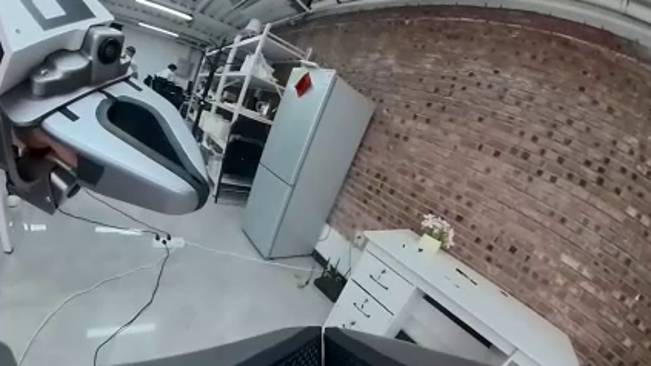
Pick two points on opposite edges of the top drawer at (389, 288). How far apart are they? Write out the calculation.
Physical span: about 31.7 cm
Edge pixels: (358, 265), (407, 302)
Span in the image = sqrt((407 - 358)^2 + (302 - 265)^2) = 61 px
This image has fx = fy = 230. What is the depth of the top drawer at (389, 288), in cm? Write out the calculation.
Distance = focal length * physical span / span in the image = 230 * 31.7 / 61 = 119.5 cm
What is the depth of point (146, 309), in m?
1.02
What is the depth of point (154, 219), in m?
1.76
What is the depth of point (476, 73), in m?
1.33
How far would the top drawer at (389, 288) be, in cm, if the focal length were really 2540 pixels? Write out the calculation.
Distance = focal length * physical span / span in the image = 2540 * 31.7 / 61 = 1320.0 cm
